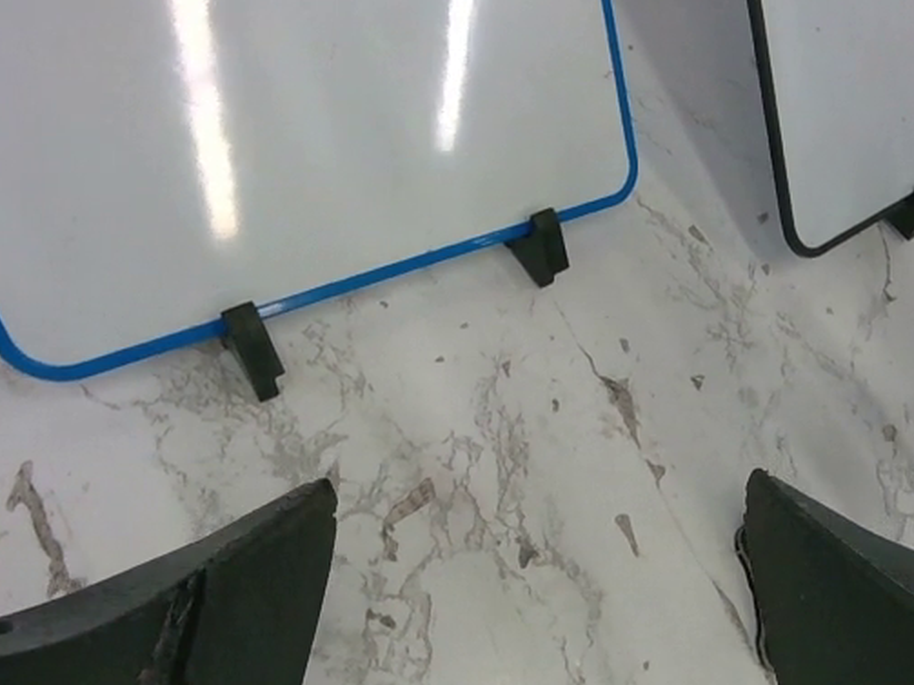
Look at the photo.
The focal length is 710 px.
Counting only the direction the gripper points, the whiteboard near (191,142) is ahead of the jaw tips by 6.4 inches.
